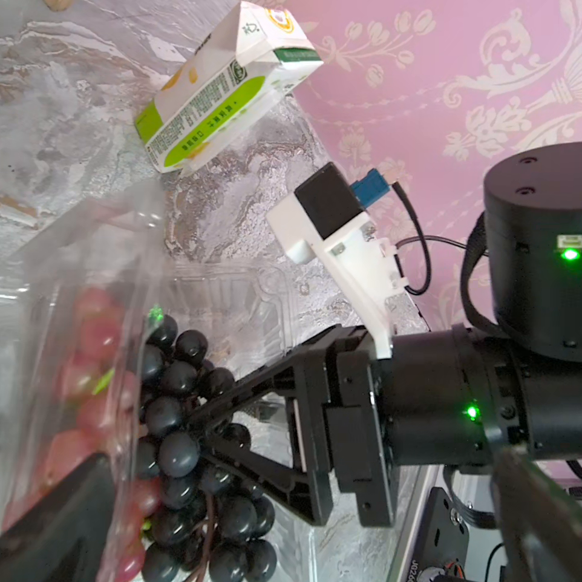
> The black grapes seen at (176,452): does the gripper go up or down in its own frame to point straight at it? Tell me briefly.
You'd move down.
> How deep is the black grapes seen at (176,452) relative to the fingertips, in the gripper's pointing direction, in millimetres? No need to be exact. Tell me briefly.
About 75 mm.
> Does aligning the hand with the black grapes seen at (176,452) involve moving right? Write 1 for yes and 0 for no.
0
